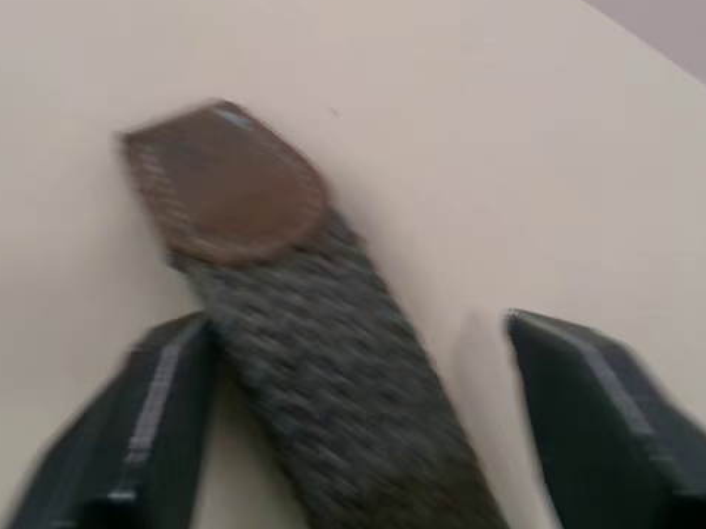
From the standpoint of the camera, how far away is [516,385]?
102mm

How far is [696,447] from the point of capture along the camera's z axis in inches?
2.60

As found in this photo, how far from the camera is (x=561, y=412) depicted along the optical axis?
0.263 ft

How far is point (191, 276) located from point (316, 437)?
0.033 m

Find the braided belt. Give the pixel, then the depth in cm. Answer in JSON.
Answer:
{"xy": [347, 429], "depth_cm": 8.7}

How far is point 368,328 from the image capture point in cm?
9.5

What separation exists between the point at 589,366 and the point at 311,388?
0.127 ft

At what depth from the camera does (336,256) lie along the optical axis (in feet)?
0.329

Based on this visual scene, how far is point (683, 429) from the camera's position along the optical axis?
0.223 ft

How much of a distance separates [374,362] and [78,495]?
0.156 ft

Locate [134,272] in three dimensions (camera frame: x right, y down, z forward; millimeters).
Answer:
(-37, 1, 97)

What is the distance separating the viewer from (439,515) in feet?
0.275

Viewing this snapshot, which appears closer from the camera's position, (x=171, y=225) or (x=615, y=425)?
(x=615, y=425)

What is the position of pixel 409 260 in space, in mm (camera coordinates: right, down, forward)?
(10, -1, 105)

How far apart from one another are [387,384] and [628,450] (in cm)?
3.5

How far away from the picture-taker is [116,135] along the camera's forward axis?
106 mm

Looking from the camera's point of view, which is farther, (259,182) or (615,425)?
(259,182)

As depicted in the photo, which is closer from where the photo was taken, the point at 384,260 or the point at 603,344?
the point at 603,344
